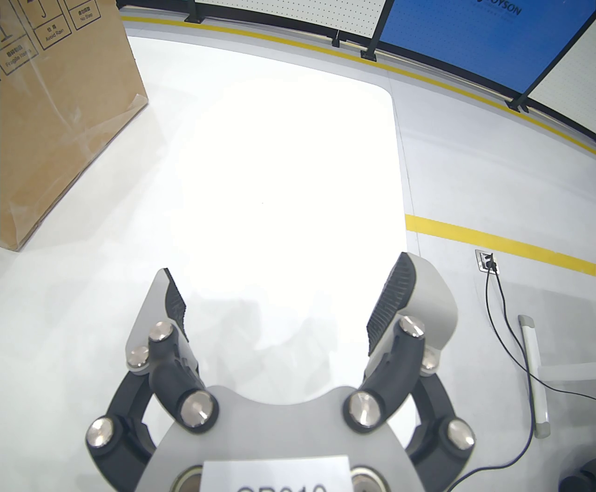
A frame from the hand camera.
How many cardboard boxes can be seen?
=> There is one cardboard box.
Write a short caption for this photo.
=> Robot gripper over a white surface
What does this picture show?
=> A grey and black two-fingered gripper is held above a bright white surface, with a cardboard box to the left and a floor with yellow lines and black cables to the right.
If you measured from the camera, how much farther would the surface at (412, 29) be than the surface at (331, 330)?
=> 1512 mm
Looking at this photo, what's the depth of the surface at (328, 126)?
=> 312 mm
what's the real distance the surface at (344, 449) to the box located at (55, 106)
=> 308 mm
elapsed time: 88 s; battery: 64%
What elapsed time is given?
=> The elapsed time is 88 seconds.
Is the box located at (55, 106) nearer the camera than the surface at (404, 392), or is it the reverse?
=> the surface at (404, 392)
